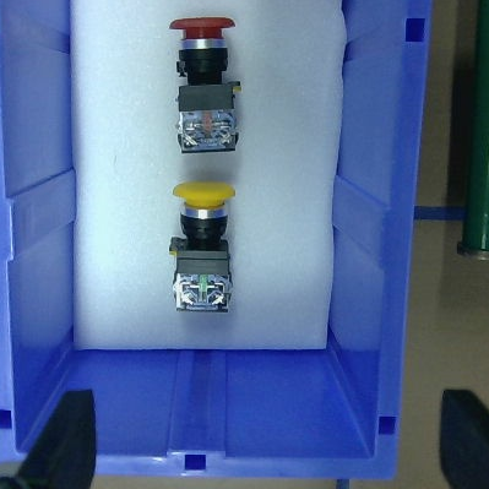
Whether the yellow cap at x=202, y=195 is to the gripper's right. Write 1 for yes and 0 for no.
0
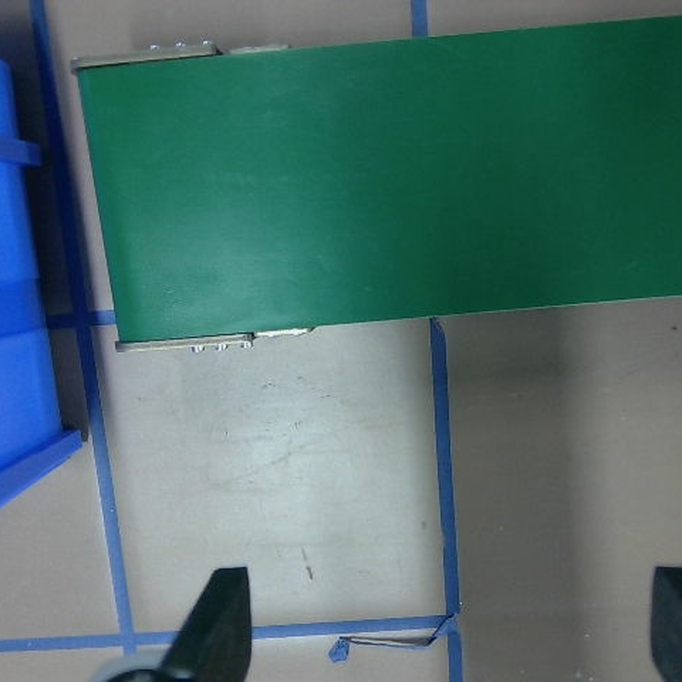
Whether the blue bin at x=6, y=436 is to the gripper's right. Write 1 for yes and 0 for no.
0
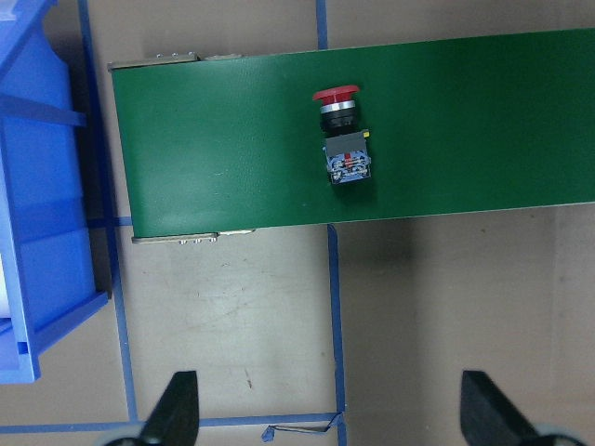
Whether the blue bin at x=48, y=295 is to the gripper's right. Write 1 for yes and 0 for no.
0
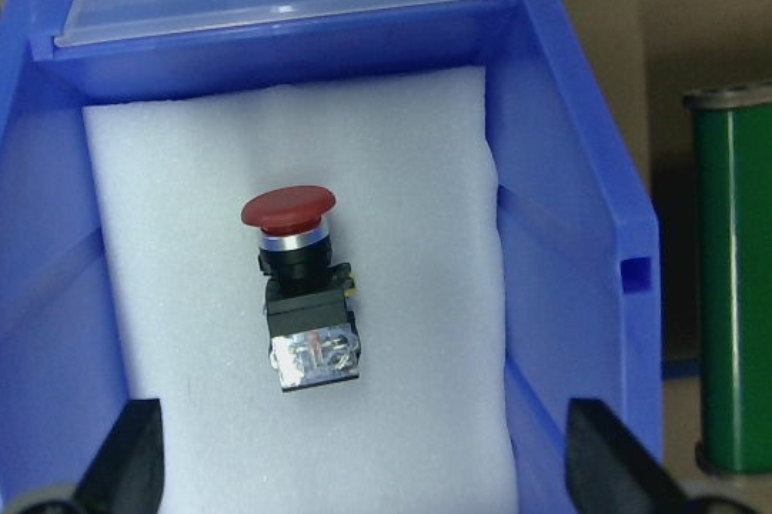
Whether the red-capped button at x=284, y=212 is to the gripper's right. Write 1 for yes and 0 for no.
0
